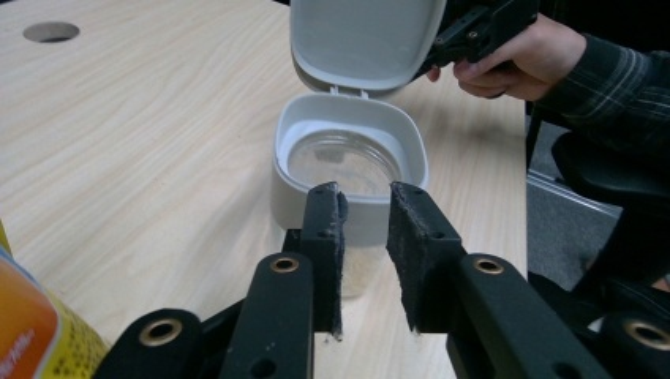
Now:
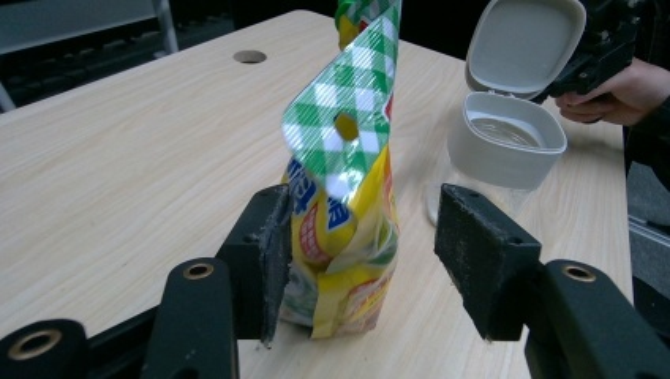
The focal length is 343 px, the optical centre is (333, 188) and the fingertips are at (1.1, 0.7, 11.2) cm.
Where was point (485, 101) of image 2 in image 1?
[325, 107]
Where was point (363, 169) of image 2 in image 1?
out of view
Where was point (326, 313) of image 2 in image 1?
out of view
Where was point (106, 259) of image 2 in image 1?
out of view
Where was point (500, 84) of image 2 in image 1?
[346, 77]
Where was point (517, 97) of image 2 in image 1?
[371, 95]
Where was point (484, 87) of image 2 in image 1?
[323, 83]
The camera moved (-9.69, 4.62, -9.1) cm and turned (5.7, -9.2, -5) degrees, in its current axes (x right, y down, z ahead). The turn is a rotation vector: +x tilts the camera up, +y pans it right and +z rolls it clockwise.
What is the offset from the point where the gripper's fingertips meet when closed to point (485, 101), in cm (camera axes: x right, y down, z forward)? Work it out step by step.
Match in image 1: (325, 107)
Lens distortion: small
Without the rotation = (325, 107) rotated by (-5.7, 9.2, 5) degrees = (386, 144)
Shift in x = 386 - 485 = -99 px
Pixels from centre = 386 - 333 = 53 px
Depth = (focal length * move right - pixels from centre * move ahead) / shift = (343 * (-9.69) - 53 * (-9.1)) / (-99) = (-3323.67 - (-482.3)) / (-99) = -2841.37 / (-99) = 28.7 cm
Right of the camera = (x - centre x) * depth / focal length = (485 - 333) * 28.7 / 343 = 12.7 cm
Down from the camera = (y - centre y) * depth / focal length = (101 - 188) * 28.7 / 343 = -7.3 cm
Offset = (right, down, depth) - fingertips = (12.7, -7.3, 28.7) - (1.1, 0.7, 11.2) = (11.6, -8.0, 17.5) cm
Would closing now pinch that exact spot? no
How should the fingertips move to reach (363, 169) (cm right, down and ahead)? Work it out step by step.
Match in image 1: out of view, so can't triangulate
Estimated depth ~ 9.7 cm
Right of the camera = (x - centre x) * depth / focal length = (363 - 333) * 9.7 / 343 = 0.8 cm
Down from the camera = (y - centre y) * depth / focal length = (169 - 188) * 9.7 / 343 = -0.5 cm
Offset = (right, down, depth) - fingertips = (0.8, -0.5, 9.7) - (1.1, 0.7, 11.2) = (-0.3, -1.2, -1.5) cm
Would closing now pinch that exact spot? maybe
